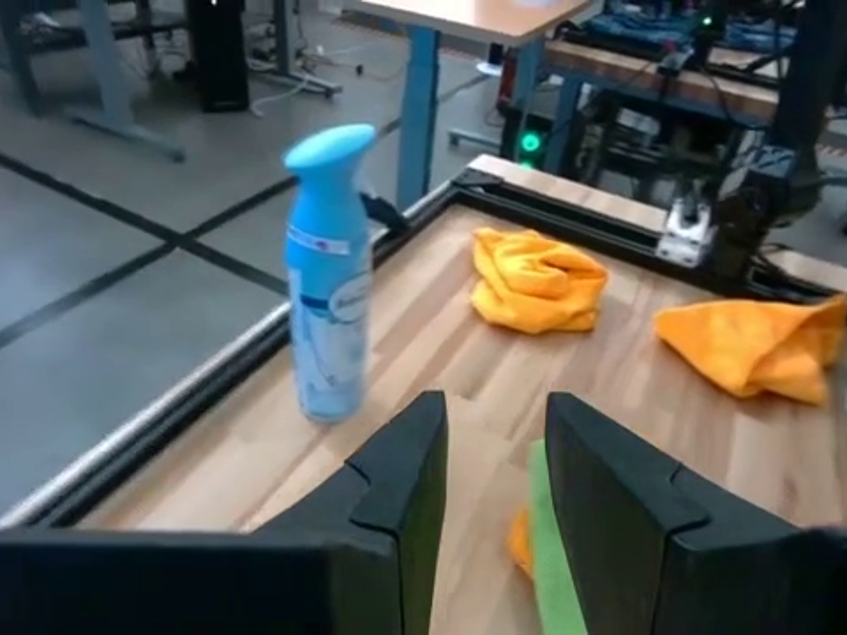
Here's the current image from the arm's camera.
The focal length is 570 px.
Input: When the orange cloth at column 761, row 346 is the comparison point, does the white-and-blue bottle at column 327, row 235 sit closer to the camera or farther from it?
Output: Closer.
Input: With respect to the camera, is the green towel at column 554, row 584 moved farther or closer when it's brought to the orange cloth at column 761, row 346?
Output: Farther.
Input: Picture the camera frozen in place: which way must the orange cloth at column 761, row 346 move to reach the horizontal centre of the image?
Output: Left.
